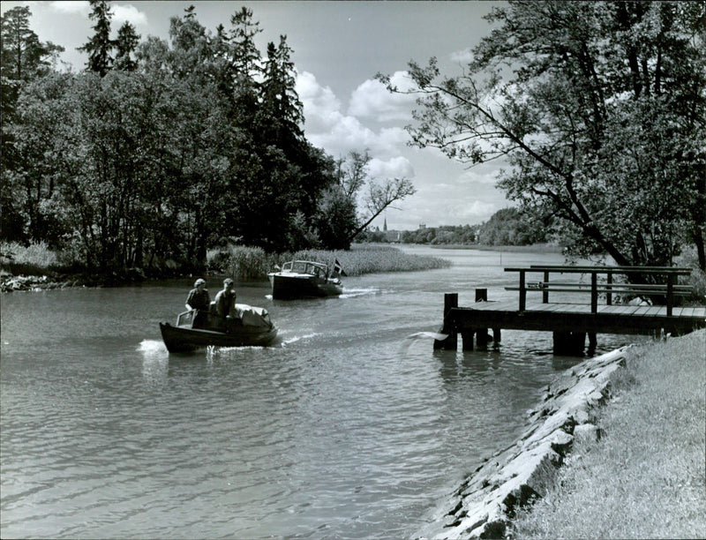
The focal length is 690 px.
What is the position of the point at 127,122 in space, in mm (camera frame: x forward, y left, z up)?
(43500, 14312, 9382)

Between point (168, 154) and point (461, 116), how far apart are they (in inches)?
1113

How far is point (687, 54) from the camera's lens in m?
20.8

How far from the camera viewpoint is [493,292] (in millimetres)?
39125

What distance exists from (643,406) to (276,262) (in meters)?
46.1

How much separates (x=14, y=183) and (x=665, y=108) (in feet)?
128

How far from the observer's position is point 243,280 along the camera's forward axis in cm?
4812

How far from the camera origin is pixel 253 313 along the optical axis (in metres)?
20.4

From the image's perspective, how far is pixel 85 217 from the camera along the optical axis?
43188mm

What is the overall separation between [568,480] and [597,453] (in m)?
0.53

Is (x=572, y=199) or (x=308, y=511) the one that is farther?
(x=572, y=199)

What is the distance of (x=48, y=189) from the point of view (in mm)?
49812

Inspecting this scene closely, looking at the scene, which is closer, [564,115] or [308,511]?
[308,511]

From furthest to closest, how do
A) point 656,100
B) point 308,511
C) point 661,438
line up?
point 656,100, point 308,511, point 661,438

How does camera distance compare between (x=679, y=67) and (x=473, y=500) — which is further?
(x=679, y=67)

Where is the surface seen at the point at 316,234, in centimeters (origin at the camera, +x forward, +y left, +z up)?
(6309, 337, 329)

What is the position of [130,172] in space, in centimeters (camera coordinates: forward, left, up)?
(4459, 1450, 635)

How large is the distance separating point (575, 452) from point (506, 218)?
2859 centimetres

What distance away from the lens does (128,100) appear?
42656mm

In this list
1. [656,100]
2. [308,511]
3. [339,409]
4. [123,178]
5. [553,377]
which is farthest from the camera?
[123,178]

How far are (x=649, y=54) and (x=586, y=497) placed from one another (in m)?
19.3

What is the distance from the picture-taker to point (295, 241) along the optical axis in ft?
196

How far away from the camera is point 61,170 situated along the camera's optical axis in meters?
42.7
